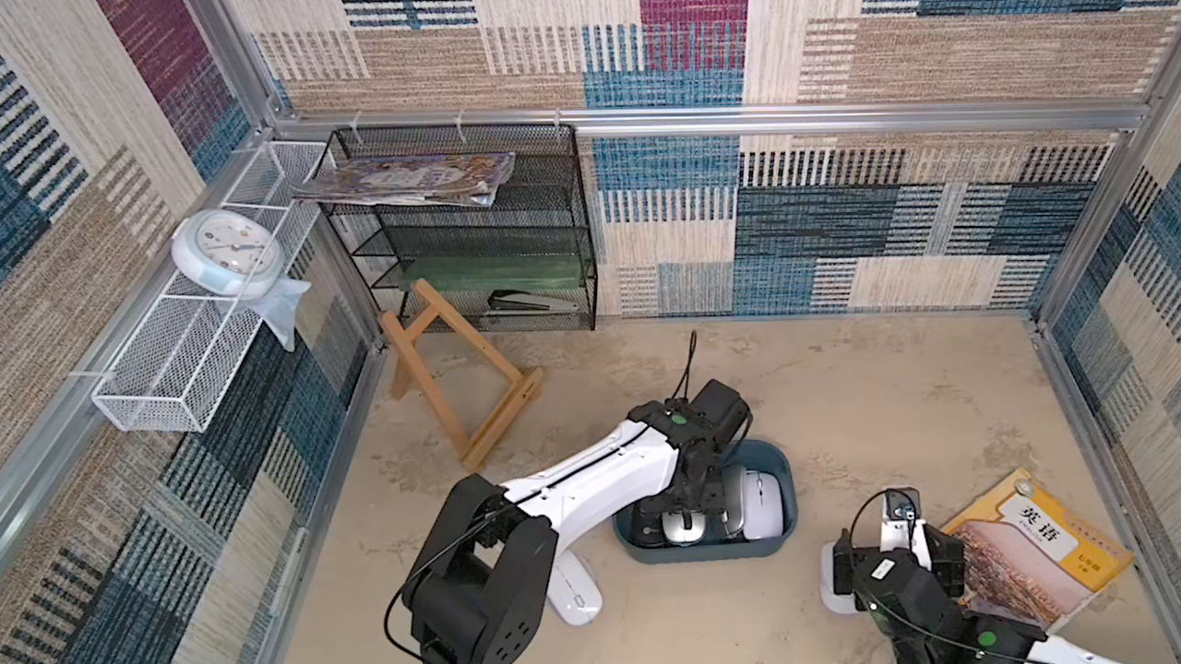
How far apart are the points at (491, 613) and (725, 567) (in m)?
0.48
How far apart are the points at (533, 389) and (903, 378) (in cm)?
60.2
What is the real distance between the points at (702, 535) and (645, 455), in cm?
30.7
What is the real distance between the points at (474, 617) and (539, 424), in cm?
60.1
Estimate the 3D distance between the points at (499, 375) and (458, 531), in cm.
57.5
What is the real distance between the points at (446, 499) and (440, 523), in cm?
2.0
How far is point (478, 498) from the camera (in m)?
0.53
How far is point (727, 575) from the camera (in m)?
0.94
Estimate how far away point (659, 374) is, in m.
1.15
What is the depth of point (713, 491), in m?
0.85
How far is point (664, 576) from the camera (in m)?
0.93
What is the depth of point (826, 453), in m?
1.05
